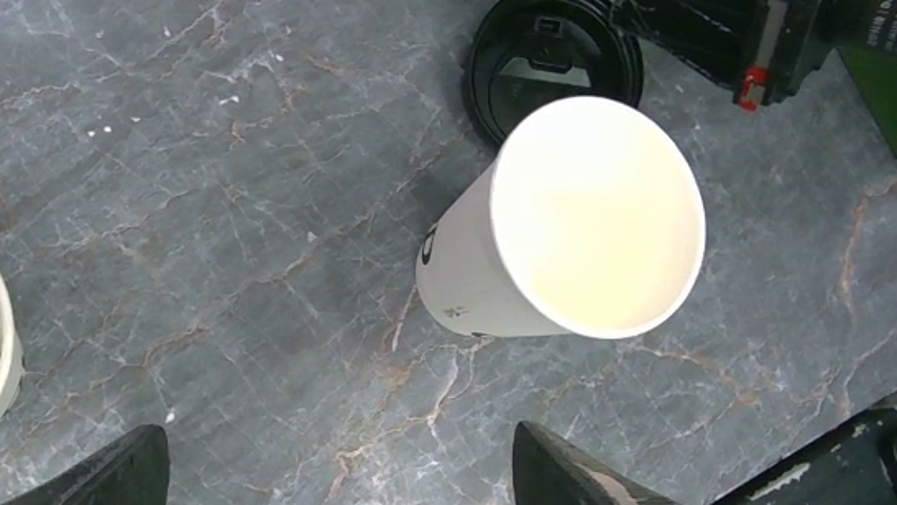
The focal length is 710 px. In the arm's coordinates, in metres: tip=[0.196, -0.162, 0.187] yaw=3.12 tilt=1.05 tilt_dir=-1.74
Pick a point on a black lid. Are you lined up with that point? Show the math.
Black lid: at (551, 53)
Going straight down, the gripper lands at: (240, 451)
Offset right in the picture ≈ 0.159 m
Offset up in the picture ≈ 0.207 m
Picture right, in the arm's axes = (cos(yaw), sin(yaw)) = (cos(3.12), sin(3.12)) = (-1.000, 0.022)
Picture up, in the arm's axes = (-sin(yaw), cos(yaw)) = (-0.022, -1.000)
Move = offset right × picture right + offset up × picture up = 0.159 × (-1.000, 0.022) + 0.207 × (-0.022, -1.000) = (-0.164, -0.204) m
Target = tip + move = (0.196, -0.162) + (-0.164, -0.204) = (0.032, -0.366) m
Length of the move = √((-0.164)² + (-0.204)²) = 0.262 m
Lined up (within 0.02 m)? 0.262 ≥ 0.02, so no
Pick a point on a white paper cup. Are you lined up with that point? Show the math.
White paper cup: at (559, 252)
Going straight down, the gripper lands at: (240, 451)
Offset right in the picture ≈ 0.104 m
Offset up in the picture ≈ 0.070 m
Picture right, in the arm's axes = (cos(yaw), sin(yaw)) = (cos(3.12), sin(3.12)) = (-1.000, 0.022)
Picture up, in the arm's axes = (-sin(yaw), cos(yaw)) = (-0.022, -1.000)
Move = offset right × picture right + offset up × picture up = 0.104 × (-1.000, 0.022) + 0.070 × (-0.022, -1.000) = (-0.106, -0.068) m
Target = tip + move = (0.196, -0.162) + (-0.106, -0.068) = (0.090, -0.230) m
Length of the move = √((-0.106)² + (-0.068)²) = 0.126 m
Lined up (within 0.02 m)? 0.126 ≥ 0.02, so no
